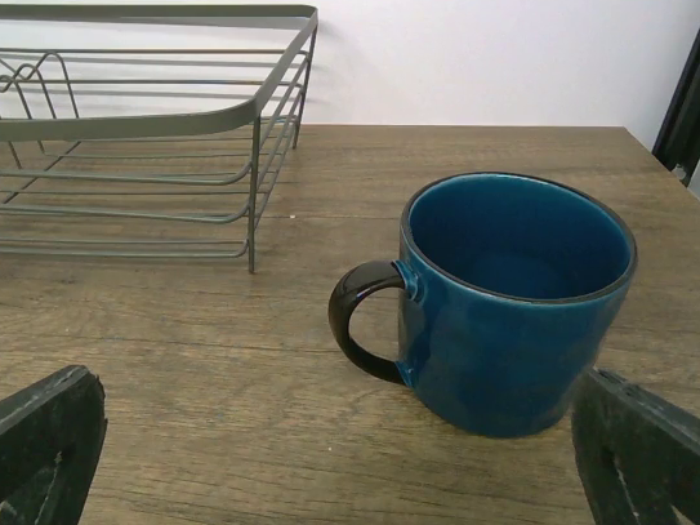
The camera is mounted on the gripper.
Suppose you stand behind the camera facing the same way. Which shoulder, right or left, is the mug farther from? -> left
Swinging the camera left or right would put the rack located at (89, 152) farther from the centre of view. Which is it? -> right
